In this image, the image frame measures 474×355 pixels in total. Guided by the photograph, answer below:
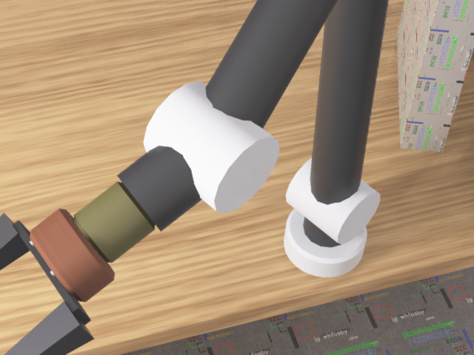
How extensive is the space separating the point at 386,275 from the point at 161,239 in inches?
10.22

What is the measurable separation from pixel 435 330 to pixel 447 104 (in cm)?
83.0

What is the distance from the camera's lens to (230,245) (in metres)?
1.370

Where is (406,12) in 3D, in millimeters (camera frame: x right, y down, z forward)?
(217, -212, 1527)

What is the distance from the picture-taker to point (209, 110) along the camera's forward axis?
0.886 meters

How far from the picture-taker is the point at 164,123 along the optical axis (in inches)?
35.02

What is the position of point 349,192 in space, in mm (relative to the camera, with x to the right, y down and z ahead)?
(118, 16, 1258)

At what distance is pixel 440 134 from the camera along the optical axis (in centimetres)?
145.4

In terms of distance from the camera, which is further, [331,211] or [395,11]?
[395,11]

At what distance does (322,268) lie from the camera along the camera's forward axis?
4.372 feet

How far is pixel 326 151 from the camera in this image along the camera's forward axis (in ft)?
3.950

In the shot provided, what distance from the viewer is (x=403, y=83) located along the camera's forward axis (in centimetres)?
150.2

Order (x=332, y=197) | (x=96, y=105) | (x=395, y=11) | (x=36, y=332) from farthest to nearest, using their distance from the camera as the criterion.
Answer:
(x=395, y=11), (x=96, y=105), (x=332, y=197), (x=36, y=332)

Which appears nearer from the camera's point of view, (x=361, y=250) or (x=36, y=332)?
(x=36, y=332)

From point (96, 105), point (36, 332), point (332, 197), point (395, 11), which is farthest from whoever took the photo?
point (395, 11)

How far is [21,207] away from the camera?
4.550 feet

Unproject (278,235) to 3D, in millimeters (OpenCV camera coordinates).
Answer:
(48, 67, 1384)

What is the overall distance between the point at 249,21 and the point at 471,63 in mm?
739

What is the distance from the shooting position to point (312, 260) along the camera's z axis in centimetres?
132.7

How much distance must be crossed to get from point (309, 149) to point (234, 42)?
0.571 meters

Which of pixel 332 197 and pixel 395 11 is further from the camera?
pixel 395 11

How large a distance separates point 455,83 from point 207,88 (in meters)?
0.554

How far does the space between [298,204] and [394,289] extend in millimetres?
948
